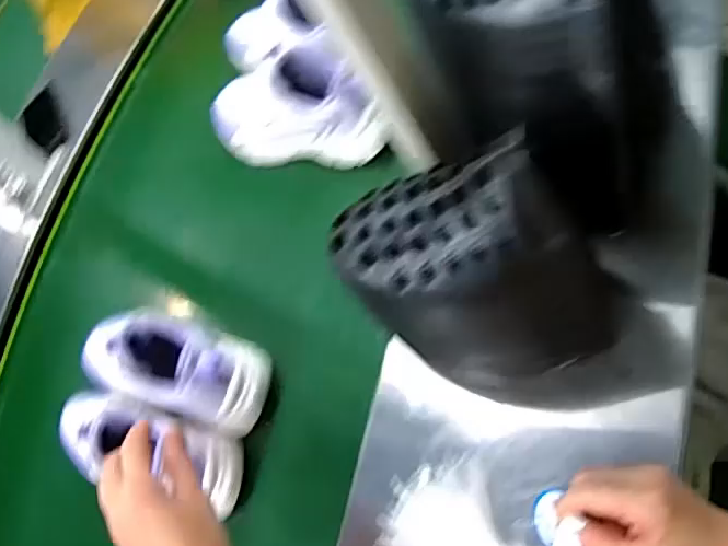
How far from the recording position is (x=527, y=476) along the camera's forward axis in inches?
17.41

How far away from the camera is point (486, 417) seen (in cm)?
48.9

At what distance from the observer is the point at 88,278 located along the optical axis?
2.585ft

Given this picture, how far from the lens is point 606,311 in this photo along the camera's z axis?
466 mm

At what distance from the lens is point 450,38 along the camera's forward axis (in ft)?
1.348
